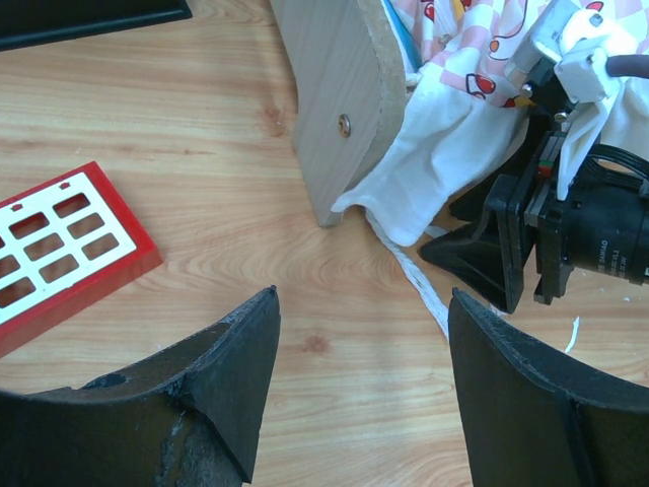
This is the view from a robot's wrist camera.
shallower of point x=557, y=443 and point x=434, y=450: Point x=557, y=443
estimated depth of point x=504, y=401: 3 inches
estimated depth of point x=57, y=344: 10 inches
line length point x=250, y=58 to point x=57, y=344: 9 inches
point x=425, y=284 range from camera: 12 inches
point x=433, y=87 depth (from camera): 8 inches
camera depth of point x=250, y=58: 14 inches
